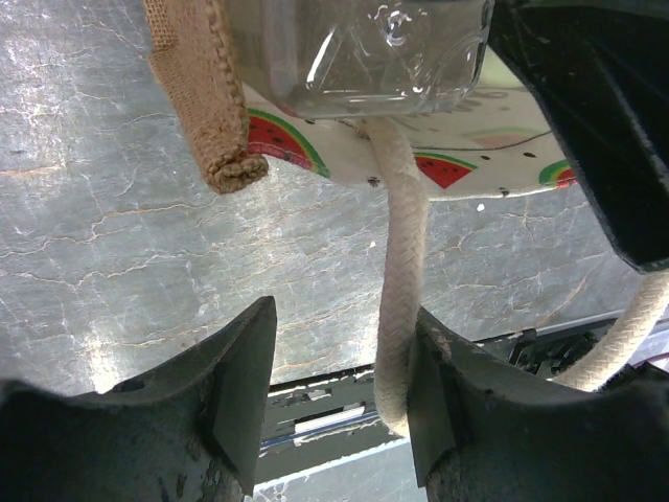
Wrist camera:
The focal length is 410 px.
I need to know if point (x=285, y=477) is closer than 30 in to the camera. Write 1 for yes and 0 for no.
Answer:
1
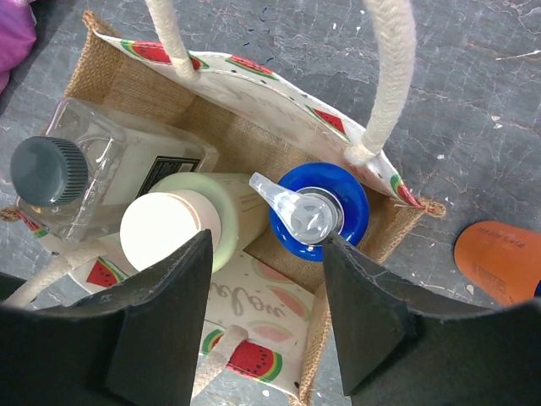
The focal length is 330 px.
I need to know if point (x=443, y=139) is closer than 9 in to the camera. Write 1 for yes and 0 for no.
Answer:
0
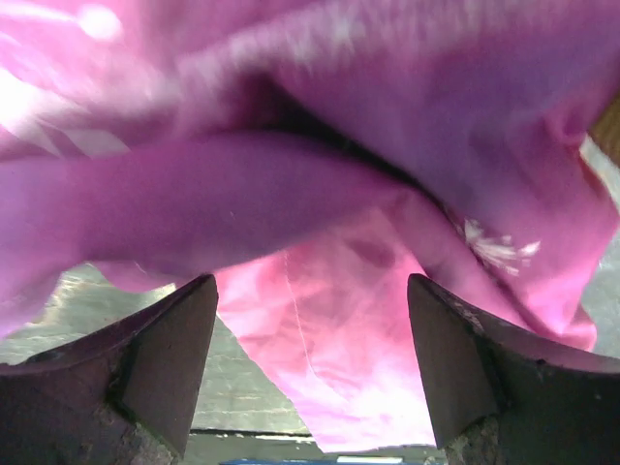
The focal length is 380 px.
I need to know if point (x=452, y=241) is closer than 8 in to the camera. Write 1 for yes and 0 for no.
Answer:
1
